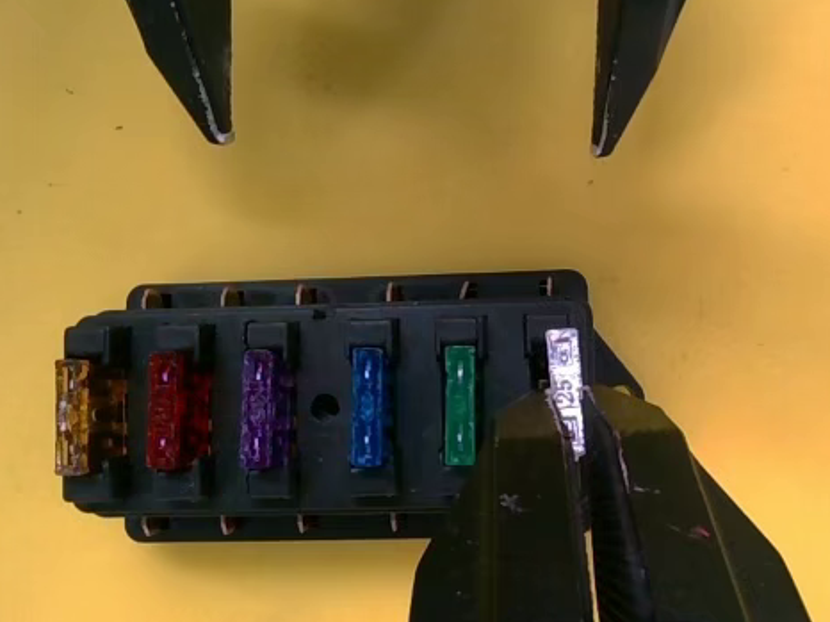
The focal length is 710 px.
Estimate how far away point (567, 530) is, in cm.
6.6
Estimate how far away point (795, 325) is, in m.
0.150
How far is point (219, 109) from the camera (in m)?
0.116
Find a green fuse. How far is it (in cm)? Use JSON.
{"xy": [458, 355], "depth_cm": 11.9}
